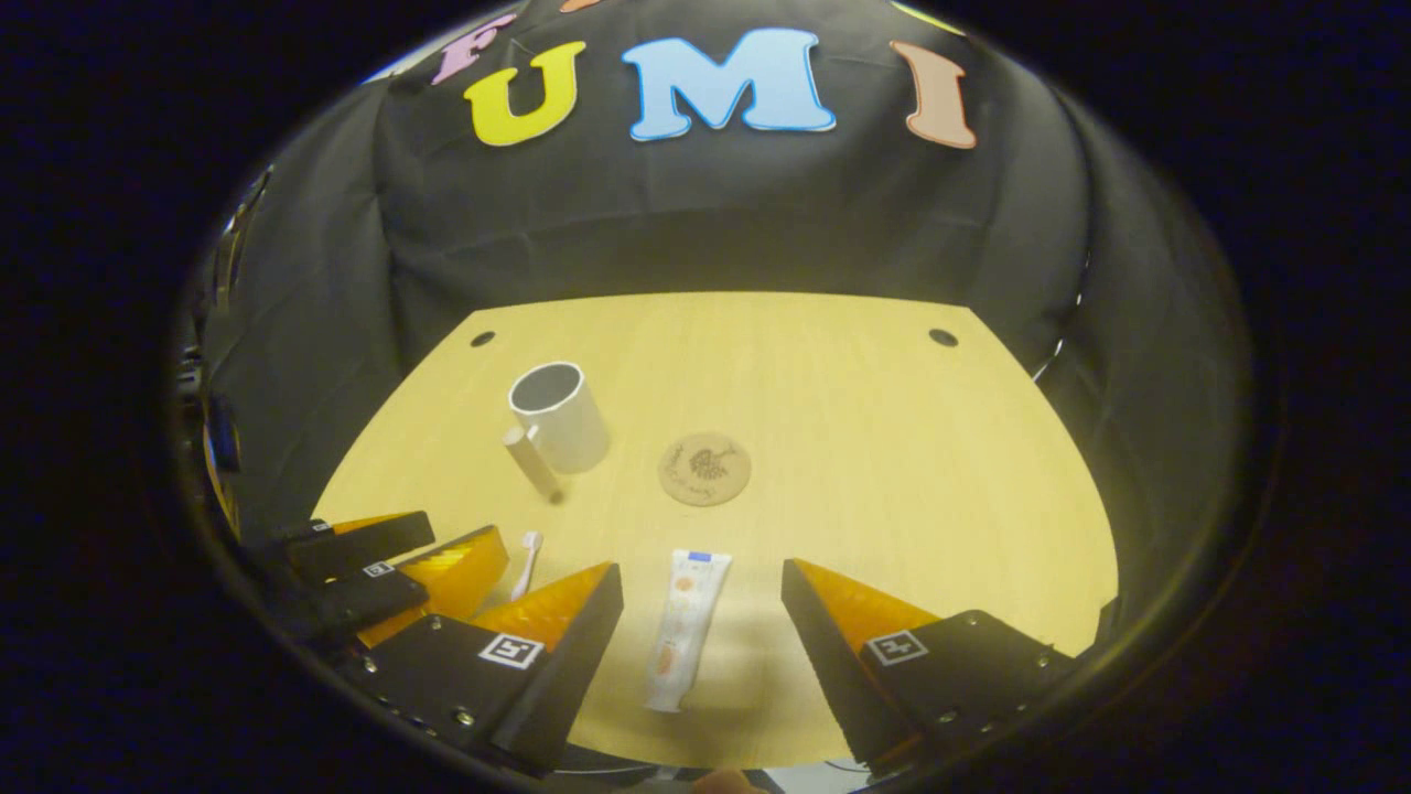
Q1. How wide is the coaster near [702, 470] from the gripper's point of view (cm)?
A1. about 9 cm

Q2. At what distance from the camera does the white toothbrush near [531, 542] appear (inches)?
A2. about 11 in

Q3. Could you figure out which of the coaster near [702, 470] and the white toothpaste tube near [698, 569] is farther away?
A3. the coaster

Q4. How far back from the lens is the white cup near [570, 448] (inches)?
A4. about 13 in

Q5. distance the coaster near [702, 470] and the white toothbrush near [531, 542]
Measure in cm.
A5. about 19 cm

